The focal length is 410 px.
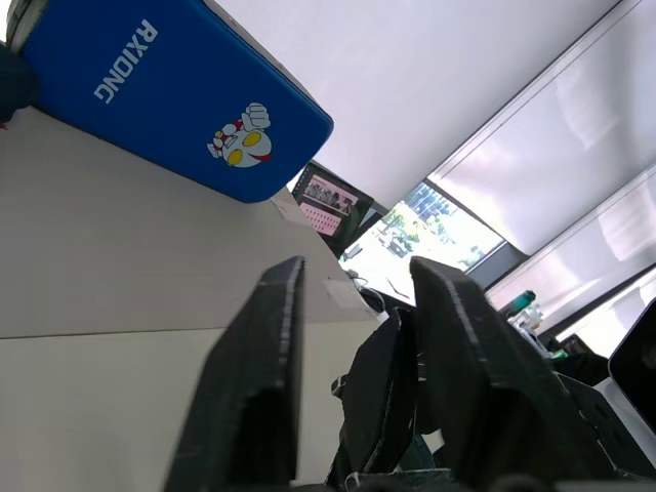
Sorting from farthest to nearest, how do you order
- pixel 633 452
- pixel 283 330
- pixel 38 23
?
pixel 38 23 > pixel 633 452 > pixel 283 330

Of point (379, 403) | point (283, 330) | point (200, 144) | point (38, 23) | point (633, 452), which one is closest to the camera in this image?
point (283, 330)

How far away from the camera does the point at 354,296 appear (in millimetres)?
663

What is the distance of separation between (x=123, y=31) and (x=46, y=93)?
95 mm

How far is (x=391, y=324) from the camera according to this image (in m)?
0.104

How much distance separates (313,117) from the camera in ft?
1.894

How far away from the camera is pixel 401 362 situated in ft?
0.317

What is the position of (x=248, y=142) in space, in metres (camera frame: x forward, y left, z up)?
(0.545, 0.101, 0.131)

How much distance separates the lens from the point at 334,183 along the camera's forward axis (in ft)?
3.399

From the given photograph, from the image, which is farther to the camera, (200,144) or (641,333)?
(200,144)

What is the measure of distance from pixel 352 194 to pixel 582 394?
3.201 ft

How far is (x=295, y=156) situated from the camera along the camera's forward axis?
60.9 cm

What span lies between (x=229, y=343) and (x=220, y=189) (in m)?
0.529

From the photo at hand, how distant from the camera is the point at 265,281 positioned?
0.080m

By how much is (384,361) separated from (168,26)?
41.6 centimetres

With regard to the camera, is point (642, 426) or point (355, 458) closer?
point (355, 458)

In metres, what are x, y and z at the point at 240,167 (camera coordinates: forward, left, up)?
(0.564, 0.116, 0.102)

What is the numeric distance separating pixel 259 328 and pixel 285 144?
53.8 cm

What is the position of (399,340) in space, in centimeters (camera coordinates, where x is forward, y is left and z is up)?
(9.8, -1.8, -2.4)

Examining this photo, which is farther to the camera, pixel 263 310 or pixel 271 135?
pixel 271 135

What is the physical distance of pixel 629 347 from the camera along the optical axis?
14.8cm

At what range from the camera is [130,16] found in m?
0.376

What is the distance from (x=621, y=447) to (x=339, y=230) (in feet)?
3.346
